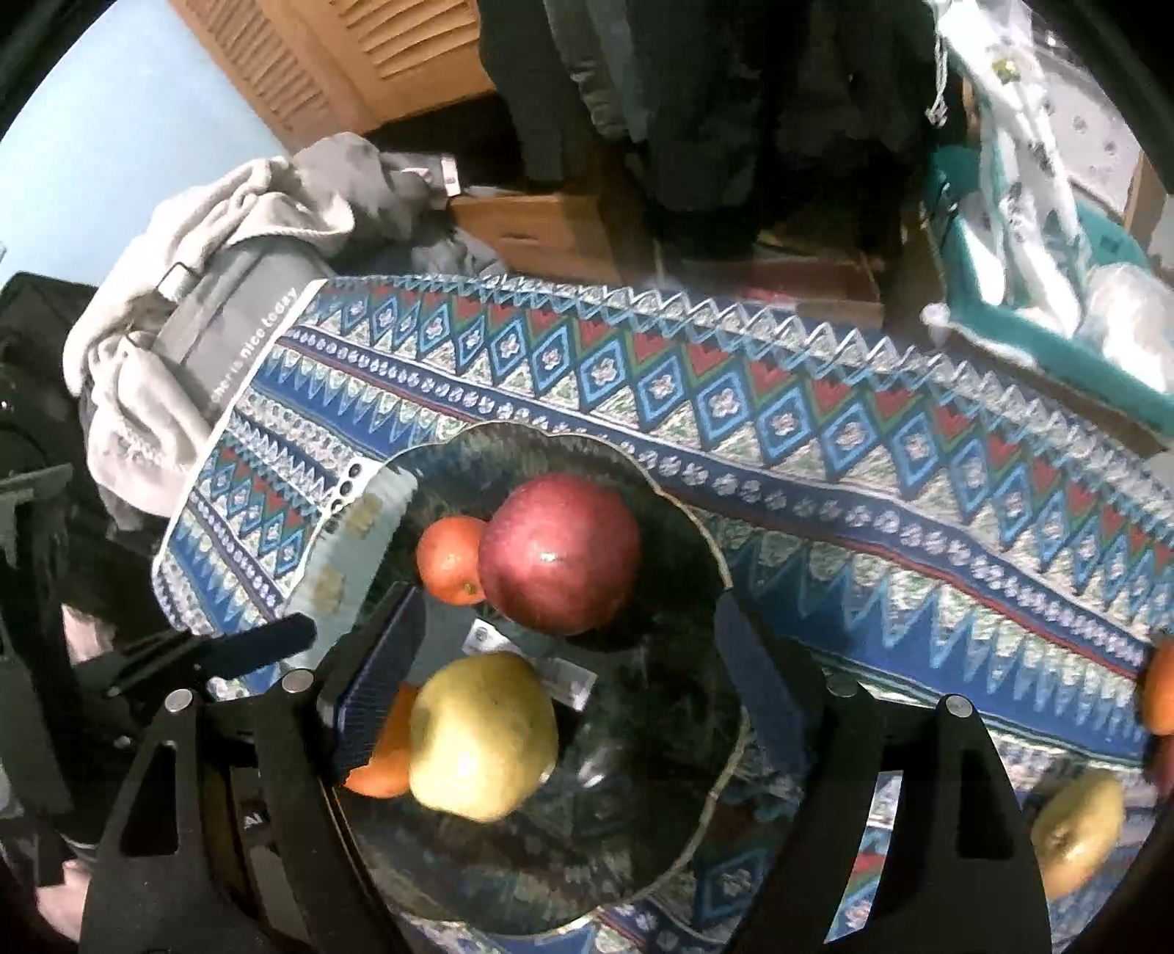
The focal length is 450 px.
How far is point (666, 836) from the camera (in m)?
0.145
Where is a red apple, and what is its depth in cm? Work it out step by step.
Position in the image: (562, 562)
Opposite edges: (484, 526), (634, 581)
Size in the image = √((634 − 484)² + (581 − 526)²) = 160 px
Physical size ≈ 6.2 cm
Distance from the camera = focal length × physical size ÷ size in the image = 450 × 6.2 ÷ 160 = 17.4 cm
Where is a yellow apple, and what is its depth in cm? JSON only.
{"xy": [481, 734], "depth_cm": 14.5}
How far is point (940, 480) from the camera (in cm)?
15.6
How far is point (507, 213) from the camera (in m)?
0.690
